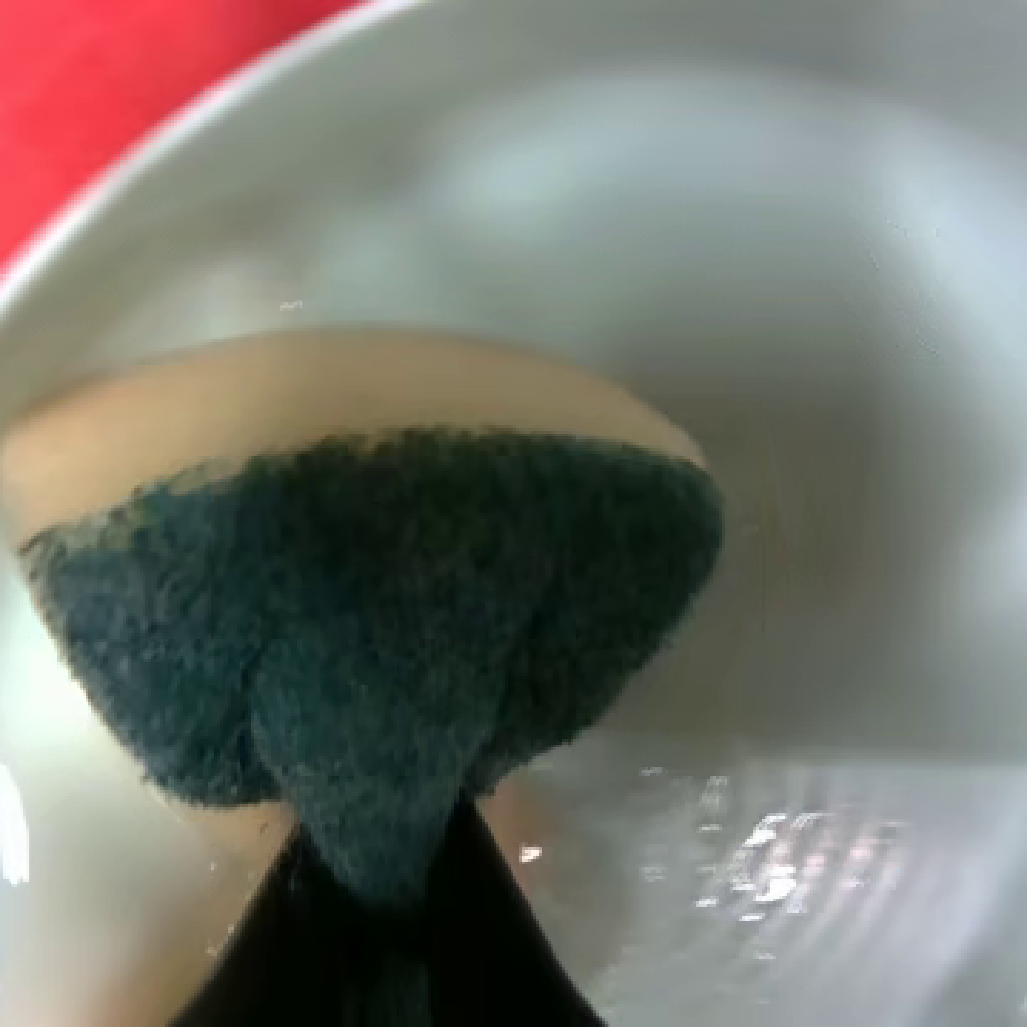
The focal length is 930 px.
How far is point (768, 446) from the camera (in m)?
0.105
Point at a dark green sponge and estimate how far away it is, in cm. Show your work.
Pixel: (358, 611)
Opposite edges: (162, 787), (503, 430)
Size in pixels = √((503 - 162)² + (787 - 430)²) = 494 px
Physical size ≈ 4.6 cm
Depth = focal length · physical size / size in pixels = 930 · 4.6 / 494 = 8.7 cm
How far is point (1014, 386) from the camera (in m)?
0.112
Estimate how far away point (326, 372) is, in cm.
8.6
